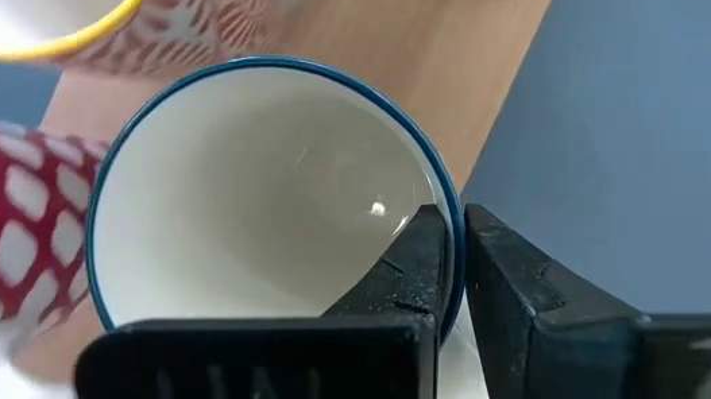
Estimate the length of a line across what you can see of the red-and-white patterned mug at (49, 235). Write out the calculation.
Real size ~ 6.6 cm
Opposite edges: (49, 134), (49, 325)
Size in pixels = 325 - 134 = 191 px
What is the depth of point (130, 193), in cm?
11.0
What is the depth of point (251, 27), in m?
0.159
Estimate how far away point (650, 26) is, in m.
0.244
